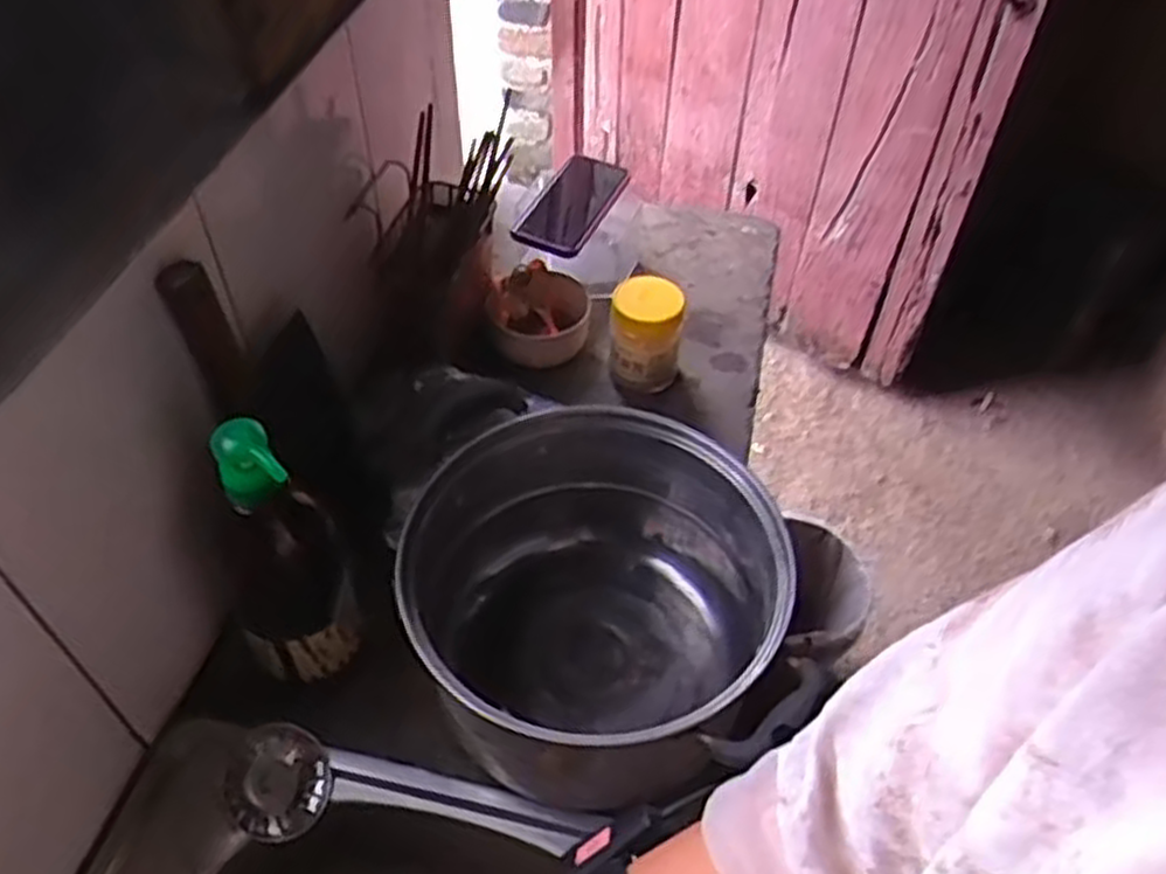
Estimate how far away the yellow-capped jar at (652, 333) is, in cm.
96.5
